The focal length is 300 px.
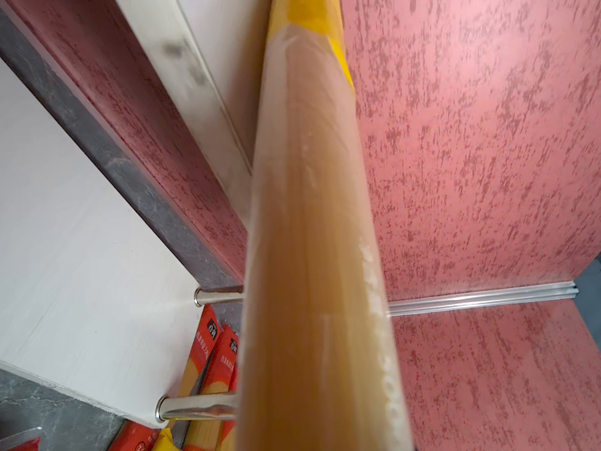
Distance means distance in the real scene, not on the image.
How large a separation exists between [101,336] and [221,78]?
0.382 metres

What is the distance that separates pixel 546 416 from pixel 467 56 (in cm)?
83.8

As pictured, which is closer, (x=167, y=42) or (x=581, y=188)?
(x=167, y=42)

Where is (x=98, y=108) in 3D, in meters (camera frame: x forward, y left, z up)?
(0.497, 0.308, 0.170)

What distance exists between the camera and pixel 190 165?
0.574 metres

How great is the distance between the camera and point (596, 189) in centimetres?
53.9

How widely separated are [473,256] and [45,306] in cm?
80.0

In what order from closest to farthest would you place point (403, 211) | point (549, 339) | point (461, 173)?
point (461, 173), point (403, 211), point (549, 339)

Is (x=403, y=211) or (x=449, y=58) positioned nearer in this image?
(x=449, y=58)

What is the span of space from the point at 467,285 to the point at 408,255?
0.884ft

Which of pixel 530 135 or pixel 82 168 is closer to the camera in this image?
pixel 82 168

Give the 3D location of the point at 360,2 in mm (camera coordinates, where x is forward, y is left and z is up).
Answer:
(349, -73, 250)

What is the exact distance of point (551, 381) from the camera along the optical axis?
0.759 metres

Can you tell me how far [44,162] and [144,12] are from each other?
0.337m

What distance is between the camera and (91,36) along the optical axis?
41.4 cm

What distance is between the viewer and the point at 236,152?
108mm

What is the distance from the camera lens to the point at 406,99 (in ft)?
1.424

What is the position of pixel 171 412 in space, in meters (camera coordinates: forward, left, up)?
(0.444, 0.171, -0.235)

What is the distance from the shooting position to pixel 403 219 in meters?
0.645

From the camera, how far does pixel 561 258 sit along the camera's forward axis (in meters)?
0.733

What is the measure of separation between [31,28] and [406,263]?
2.609 feet

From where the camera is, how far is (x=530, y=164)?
0.502 m

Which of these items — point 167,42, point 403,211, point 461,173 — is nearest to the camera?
point 167,42
